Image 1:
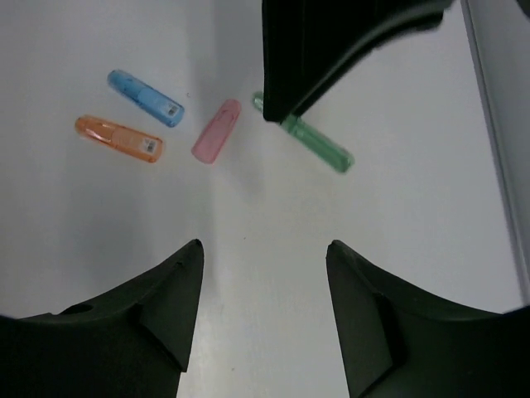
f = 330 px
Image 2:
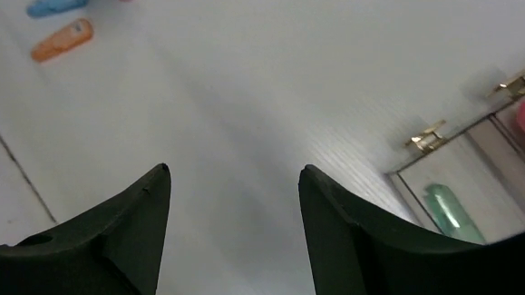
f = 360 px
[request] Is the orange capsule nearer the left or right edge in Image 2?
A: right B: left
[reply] B: left
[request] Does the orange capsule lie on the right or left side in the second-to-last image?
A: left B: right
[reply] A: left
